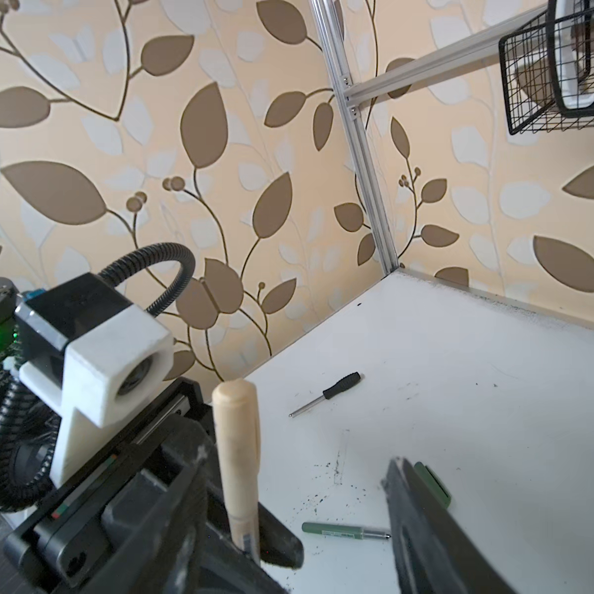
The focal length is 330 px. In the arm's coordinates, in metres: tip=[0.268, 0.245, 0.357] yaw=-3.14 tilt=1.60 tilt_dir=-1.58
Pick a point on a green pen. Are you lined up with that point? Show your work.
Green pen: pixel (359, 533)
Going straight down, the gripper lands: below the image
Error right in the image ≈ -0.039 m
Error up in the image ≈ 0.180 m
Image right, in the arm's axes = (cos(yaw), sin(yaw)) = (cos(-3.14), sin(-3.14)) = (-1.000, -0.002)
Image up, in the arm's axes = (-sin(yaw), cos(yaw)) = (0.002, -1.000)
Move = error right × image right + error up × image up = -0.039 × (-1.000, -0.002) + 0.180 × (0.002, -1.000) = (0.039, -0.180) m
Target = tip + move = (0.268, 0.245) + (0.039, -0.180) = (0.307, 0.065) m
Distance to move = √(0.039² + (-0.180)²) = 0.184 m
Lined up (within 0.02 m)? 0.184 ≥ 0.02, so no
